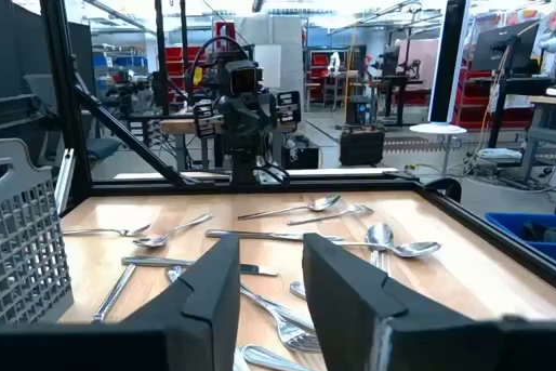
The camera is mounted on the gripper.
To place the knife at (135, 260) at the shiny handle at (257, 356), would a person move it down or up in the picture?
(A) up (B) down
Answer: (B) down
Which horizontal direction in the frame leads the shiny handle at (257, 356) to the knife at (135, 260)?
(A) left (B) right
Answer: (A) left
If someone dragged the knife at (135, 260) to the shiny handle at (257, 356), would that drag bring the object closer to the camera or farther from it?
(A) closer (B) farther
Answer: (A) closer
